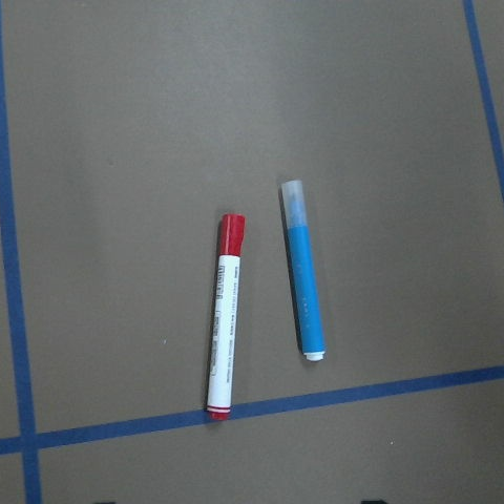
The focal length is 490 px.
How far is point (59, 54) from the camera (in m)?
0.360
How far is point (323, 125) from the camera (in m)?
0.389
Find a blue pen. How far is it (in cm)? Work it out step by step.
Pixel: (291, 189)
Edges: (290, 180), (315, 360)
Span in the image = sqrt((315 - 290)^2 + (360 - 180)^2) = 182 px
Actual span: about 13.3 cm
Distance from the camera = focal length * actual span / span in the image = 490 * 13.3 / 182 = 35.8 cm
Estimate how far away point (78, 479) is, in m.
0.318
